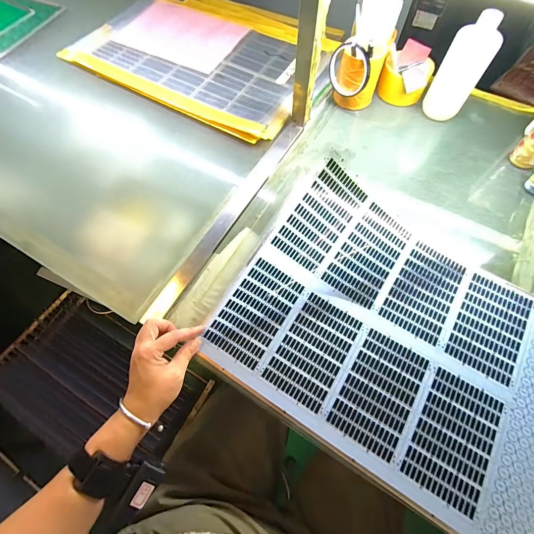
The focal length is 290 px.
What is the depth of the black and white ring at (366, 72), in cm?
54.7
